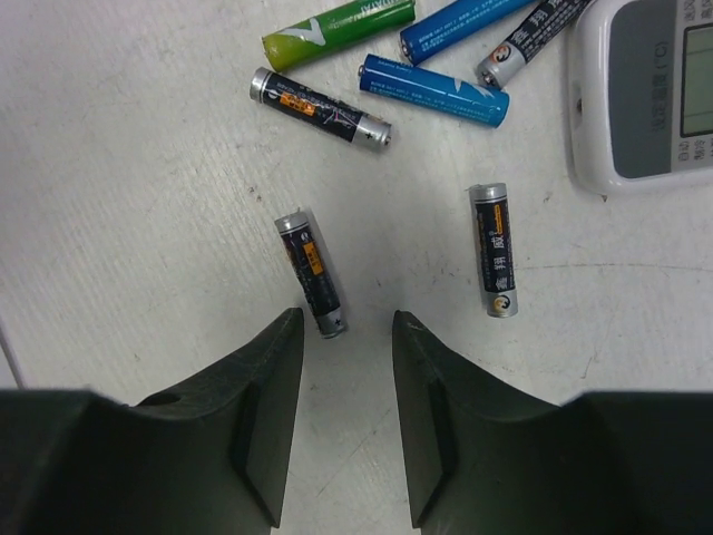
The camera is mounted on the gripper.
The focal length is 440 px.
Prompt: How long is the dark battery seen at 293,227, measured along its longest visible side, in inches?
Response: 1.6

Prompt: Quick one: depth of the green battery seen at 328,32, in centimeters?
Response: 12.0

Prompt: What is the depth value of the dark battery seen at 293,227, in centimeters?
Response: 13.5

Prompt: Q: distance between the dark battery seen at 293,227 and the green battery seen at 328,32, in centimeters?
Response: 5.6

